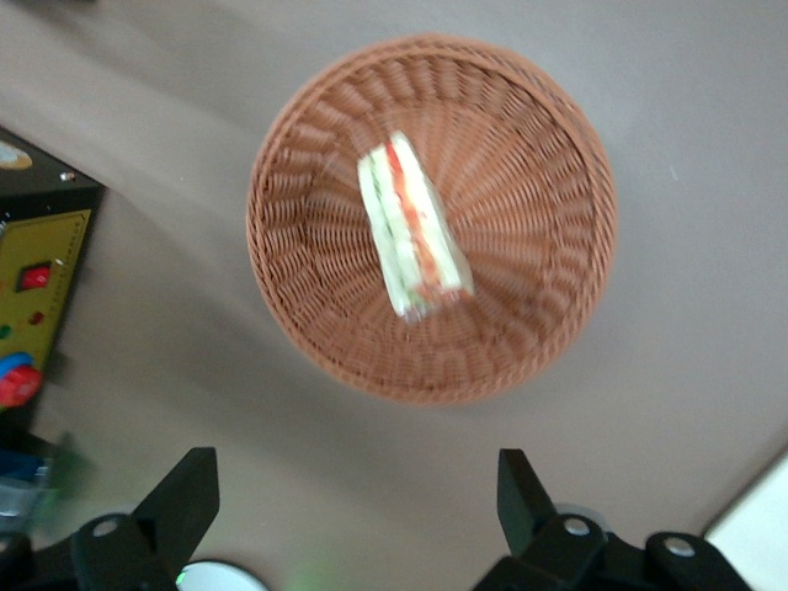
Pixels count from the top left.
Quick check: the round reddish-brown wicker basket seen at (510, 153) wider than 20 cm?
yes

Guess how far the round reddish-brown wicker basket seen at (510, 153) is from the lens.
39.1 cm

